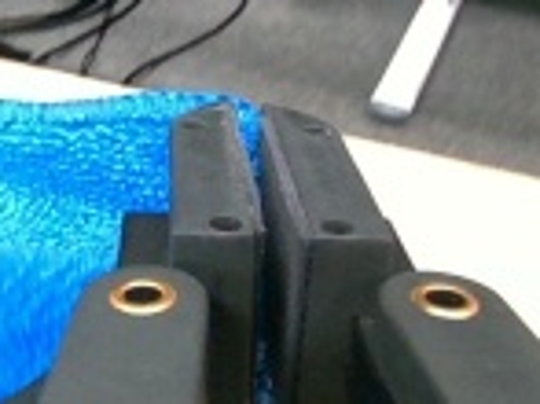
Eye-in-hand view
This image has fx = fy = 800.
Question: please estimate depth for the surface at [365, 288]
Answer: Approximately 80 millimeters.

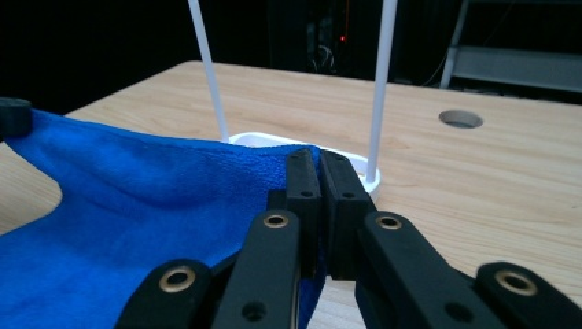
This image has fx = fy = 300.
Question: please estimate depth for the surface at [332, 181]
Answer: Approximately 86 millimeters.

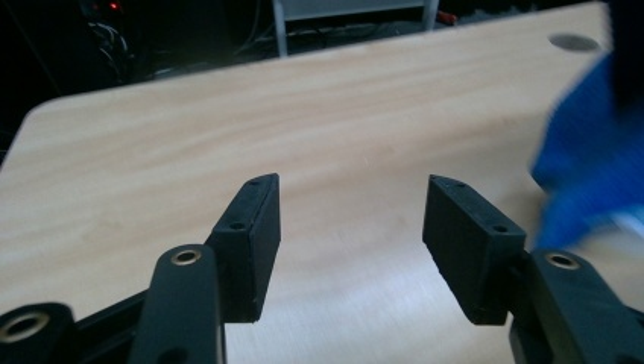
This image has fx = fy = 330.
Question: please estimate depth for the surface at [59, 276]
Answer: Approximately 181 millimeters.

